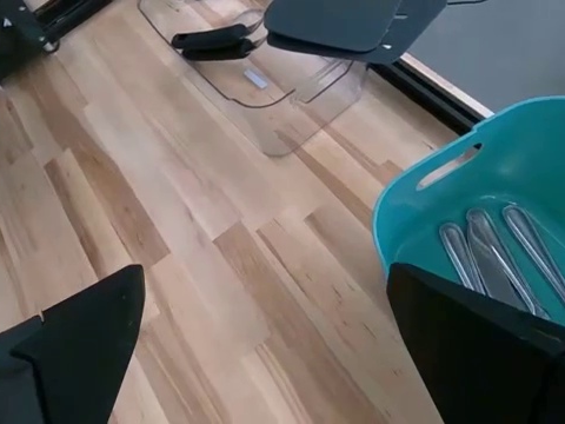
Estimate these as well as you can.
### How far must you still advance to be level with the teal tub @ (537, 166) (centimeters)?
21.6 cm

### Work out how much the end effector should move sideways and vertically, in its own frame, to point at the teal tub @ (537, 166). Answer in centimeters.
24.2 cm right, 2.1 cm down

